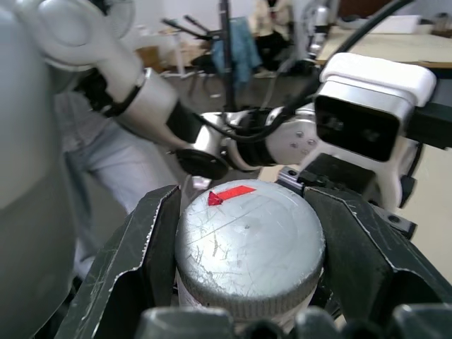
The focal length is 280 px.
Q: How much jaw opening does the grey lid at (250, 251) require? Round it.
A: 4 centimeters
